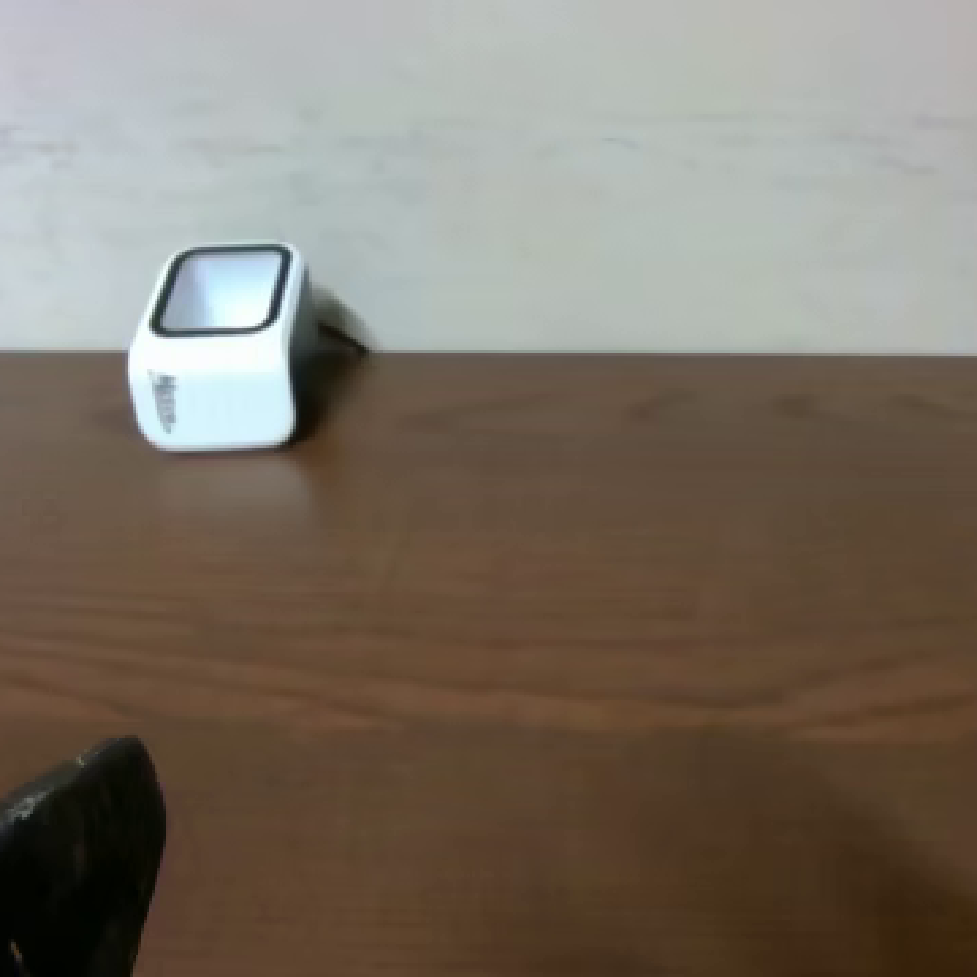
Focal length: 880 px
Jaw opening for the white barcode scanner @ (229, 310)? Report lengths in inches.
about 3.4 inches
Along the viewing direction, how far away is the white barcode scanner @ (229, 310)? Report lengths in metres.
about 0.499 metres
